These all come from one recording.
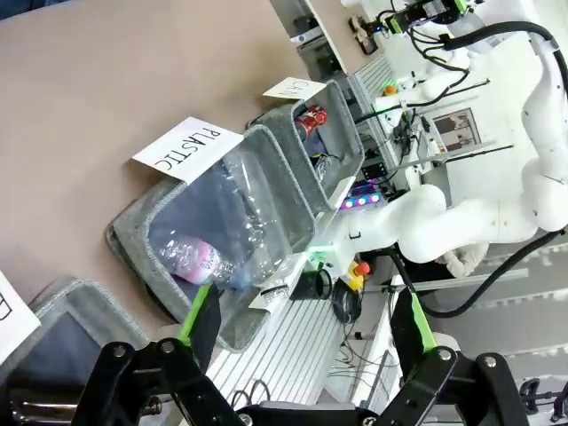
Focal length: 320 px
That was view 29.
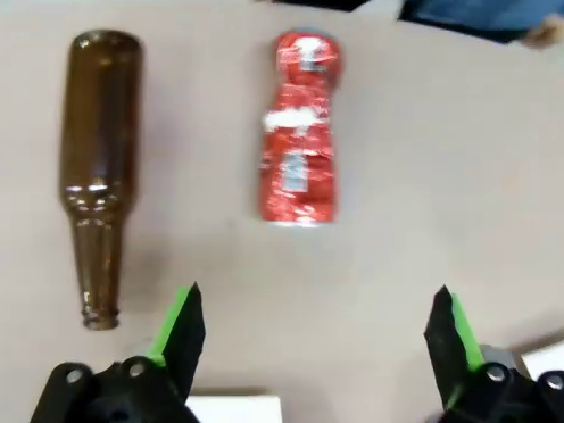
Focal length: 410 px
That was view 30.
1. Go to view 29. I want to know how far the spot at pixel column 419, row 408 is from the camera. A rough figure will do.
~0.07 m.
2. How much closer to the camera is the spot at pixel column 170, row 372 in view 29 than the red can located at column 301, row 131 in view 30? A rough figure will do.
0.16 m.
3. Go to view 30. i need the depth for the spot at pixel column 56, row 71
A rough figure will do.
~0.23 m.
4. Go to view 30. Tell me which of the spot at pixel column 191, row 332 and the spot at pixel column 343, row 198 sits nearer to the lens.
The spot at pixel column 191, row 332.
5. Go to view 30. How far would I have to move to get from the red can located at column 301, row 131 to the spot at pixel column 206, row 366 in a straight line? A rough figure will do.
~0.16 m.
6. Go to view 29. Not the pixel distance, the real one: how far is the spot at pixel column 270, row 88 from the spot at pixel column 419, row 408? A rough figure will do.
~0.68 m.
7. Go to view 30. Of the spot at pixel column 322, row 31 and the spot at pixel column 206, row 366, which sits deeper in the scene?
The spot at pixel column 322, row 31.
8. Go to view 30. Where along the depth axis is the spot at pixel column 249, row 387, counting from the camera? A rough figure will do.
~0.26 m.
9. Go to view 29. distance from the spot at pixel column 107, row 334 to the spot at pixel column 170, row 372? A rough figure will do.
~0.30 m.
